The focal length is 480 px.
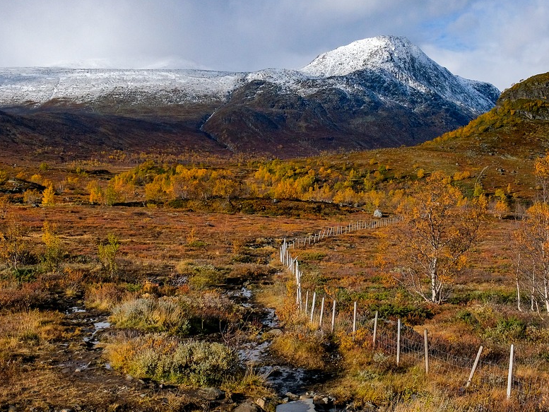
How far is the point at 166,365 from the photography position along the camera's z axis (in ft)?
52.4

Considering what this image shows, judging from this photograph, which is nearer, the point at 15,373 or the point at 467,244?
the point at 15,373

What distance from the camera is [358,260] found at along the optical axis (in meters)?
44.1

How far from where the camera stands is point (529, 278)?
28.4 m

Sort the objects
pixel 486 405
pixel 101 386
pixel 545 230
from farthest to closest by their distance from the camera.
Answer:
pixel 545 230 > pixel 101 386 > pixel 486 405

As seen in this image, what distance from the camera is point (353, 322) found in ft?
65.5

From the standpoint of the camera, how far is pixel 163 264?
3889cm

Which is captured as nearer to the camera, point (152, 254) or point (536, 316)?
point (536, 316)

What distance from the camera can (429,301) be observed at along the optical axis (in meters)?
26.2

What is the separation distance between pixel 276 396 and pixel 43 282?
19.9 metres

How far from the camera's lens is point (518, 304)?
26.1m

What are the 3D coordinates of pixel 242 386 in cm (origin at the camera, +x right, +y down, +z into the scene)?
(-96, 552, 1519)

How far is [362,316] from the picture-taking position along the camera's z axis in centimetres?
2280

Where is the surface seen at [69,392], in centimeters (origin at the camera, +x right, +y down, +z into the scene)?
(-581, 527, 1418)

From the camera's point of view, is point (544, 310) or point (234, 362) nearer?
point (234, 362)

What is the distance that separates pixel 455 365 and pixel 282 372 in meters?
5.77

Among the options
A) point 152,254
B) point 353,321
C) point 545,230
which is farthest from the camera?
point 152,254

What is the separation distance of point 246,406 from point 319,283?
18.8 metres

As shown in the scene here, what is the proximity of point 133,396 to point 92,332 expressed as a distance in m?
8.08

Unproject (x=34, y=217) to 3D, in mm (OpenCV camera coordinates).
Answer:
(-33011, 1476, 66815)

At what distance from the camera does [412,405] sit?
11464mm

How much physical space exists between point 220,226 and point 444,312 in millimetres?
49197

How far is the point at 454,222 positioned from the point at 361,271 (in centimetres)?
1196
